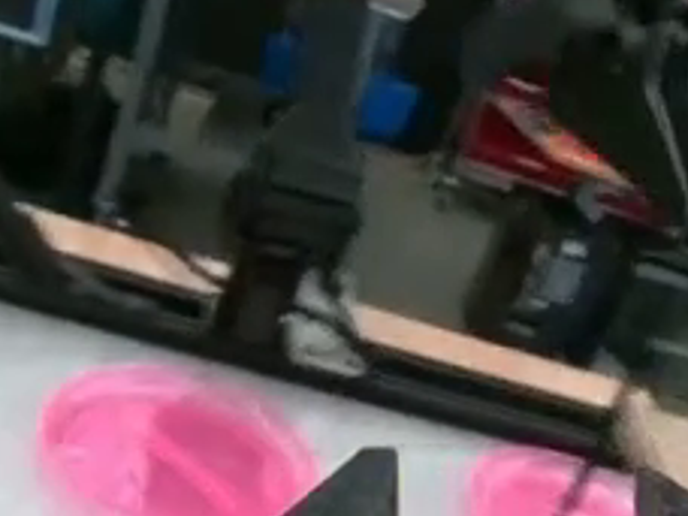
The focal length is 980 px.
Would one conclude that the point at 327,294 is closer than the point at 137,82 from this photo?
Yes

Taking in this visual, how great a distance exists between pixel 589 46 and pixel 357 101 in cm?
29.4

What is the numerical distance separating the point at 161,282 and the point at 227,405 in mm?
137

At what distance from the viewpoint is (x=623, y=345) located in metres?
2.957

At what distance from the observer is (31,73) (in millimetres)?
2650

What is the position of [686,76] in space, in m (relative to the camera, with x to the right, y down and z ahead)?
(0.154, -0.081, 0.432)

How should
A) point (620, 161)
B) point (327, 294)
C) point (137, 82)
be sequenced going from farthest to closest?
point (137, 82)
point (327, 294)
point (620, 161)

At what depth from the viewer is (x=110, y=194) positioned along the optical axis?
8.928 ft

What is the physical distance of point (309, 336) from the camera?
26.99 inches

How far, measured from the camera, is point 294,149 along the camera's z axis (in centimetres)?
64.5

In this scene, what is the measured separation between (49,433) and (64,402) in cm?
2.9

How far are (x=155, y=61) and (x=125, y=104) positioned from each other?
141mm

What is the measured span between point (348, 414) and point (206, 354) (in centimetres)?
10.3

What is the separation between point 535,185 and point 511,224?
0.169 meters

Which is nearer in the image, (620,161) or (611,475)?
(620,161)

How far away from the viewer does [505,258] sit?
3045 mm

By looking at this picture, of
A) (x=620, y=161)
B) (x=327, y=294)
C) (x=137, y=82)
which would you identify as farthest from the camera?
(x=137, y=82)

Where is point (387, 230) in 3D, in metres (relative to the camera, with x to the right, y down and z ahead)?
(0.169, -0.096, 3.648)

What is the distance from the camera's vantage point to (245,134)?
10.184ft

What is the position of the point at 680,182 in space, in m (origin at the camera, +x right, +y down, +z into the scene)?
(0.153, -0.034, 0.437)

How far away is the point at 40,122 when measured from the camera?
274.9cm

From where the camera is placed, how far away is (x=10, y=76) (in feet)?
8.529
